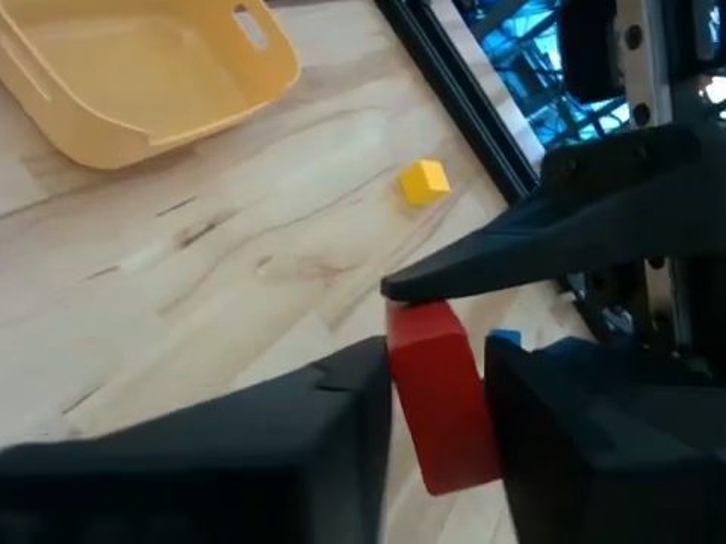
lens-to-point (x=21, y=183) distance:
0.250 m
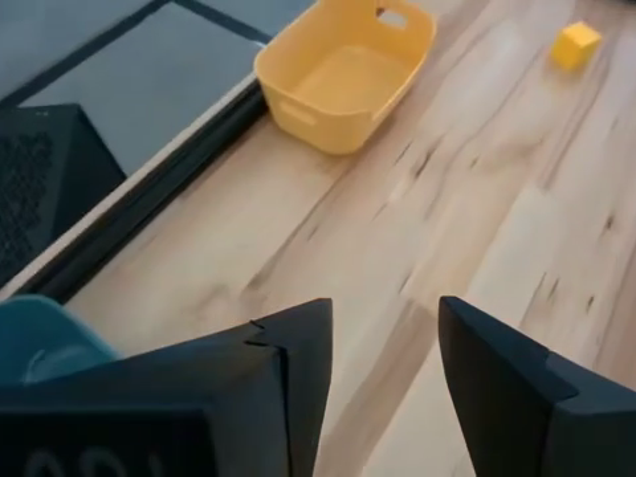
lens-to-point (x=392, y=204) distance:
0.342 m
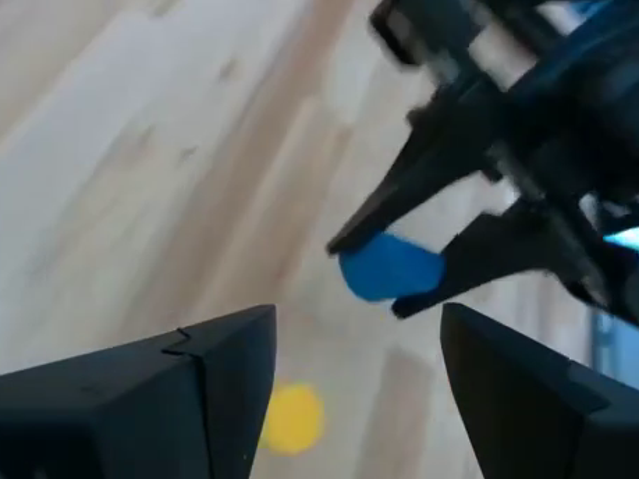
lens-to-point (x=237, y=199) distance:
0.290 m
